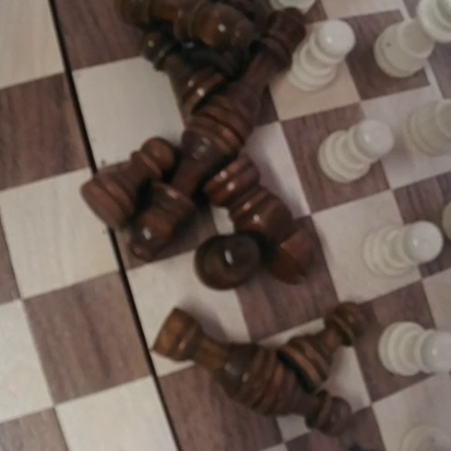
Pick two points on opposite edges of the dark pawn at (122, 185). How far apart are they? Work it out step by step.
Physical size: about 2.7 cm
Endpoints: (95, 213), (166, 142)
Size in pixels = sqrt((166 - 95)^2 + (213 - 142)^2) = 100 px
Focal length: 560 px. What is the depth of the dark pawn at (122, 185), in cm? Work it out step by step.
Distance from the camera = focal length * physical size / size in pixels = 560 * 2.7 / 100 = 15.1 cm
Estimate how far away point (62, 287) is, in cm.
14.9
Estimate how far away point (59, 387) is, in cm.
14.4
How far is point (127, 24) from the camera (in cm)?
16.8
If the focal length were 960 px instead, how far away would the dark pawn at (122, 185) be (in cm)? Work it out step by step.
Distance from the camera = focal length * physical size / size in pixels = 960 * 2.7 / 100 = 25.9 cm
